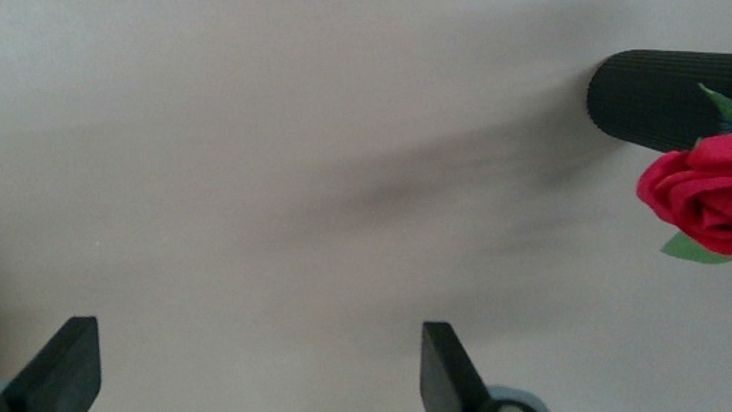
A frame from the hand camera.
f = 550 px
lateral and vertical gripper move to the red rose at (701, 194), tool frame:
right: 0.199 m; up: 0.020 m
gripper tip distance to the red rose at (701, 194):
0.220 m
